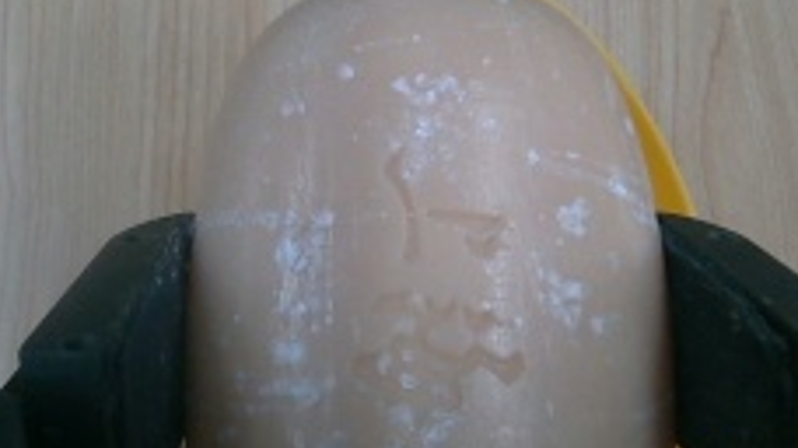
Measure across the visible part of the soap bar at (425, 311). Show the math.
True span ≈ 4.9 cm
Edge pixels: (189, 314), (661, 309)
Apparent span = √((661 - 189)² + (314 - 309)²) = 472 px
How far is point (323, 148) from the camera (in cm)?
7.5
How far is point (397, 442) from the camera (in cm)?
6.8
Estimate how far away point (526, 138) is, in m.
0.076
